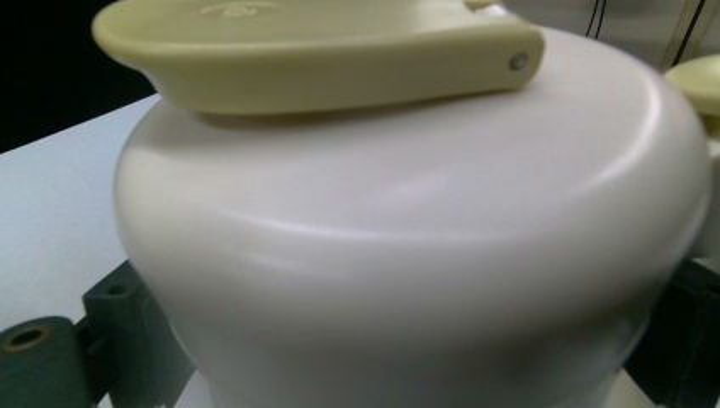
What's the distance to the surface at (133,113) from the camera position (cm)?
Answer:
37.0 cm
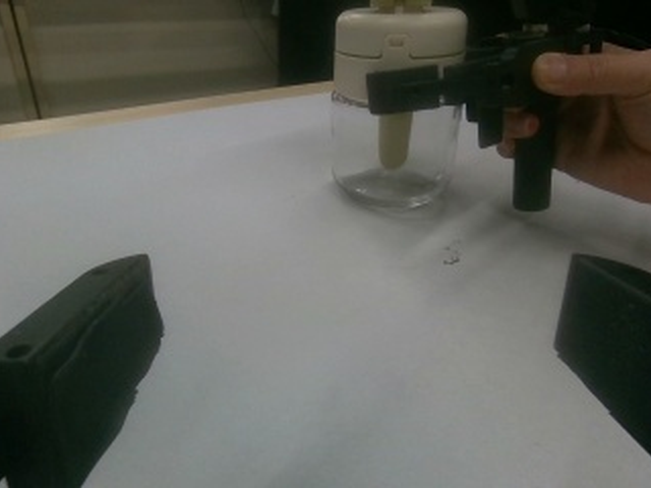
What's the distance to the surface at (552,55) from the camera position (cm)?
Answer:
22.4 cm
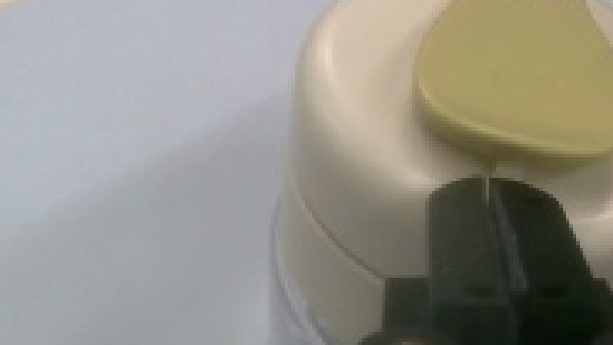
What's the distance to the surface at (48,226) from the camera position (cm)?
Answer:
24.7 cm
